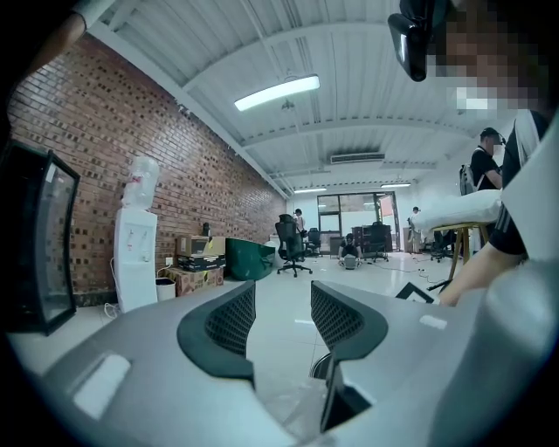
[request] Which is the more distant of point (183, 136) and point (336, 134)?
[reply] Point (336, 134).
[request] which one is more distant point (283, 170) or point (272, 133)
[reply] Point (283, 170).
[request] Tell me: point (277, 181) or point (240, 202), which is nearer the camera?
[reply] Point (240, 202).
[request] What distance is point (358, 205) from the camera at?
[reply] ~4.93 meters.
[request] How far does point (277, 181) sit from point (183, 136)?
[reply] ~3.20 meters.
